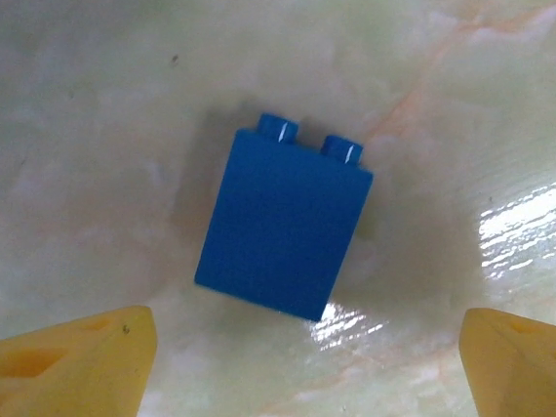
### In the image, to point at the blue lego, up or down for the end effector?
up

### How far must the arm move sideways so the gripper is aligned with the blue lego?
0.5 cm left

